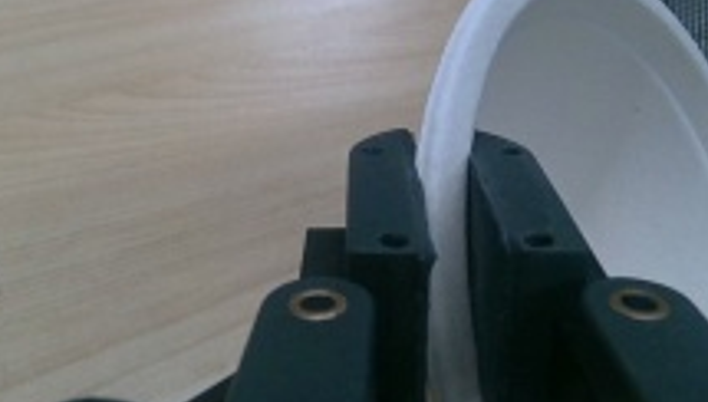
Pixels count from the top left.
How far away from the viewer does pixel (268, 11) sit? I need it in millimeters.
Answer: 334 mm
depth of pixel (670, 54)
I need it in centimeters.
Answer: 18.8 cm
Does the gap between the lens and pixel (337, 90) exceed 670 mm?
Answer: no
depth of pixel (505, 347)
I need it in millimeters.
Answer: 82 mm
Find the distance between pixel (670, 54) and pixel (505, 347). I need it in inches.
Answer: 5.4 in
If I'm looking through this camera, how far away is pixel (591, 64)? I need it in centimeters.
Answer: 18.6 cm
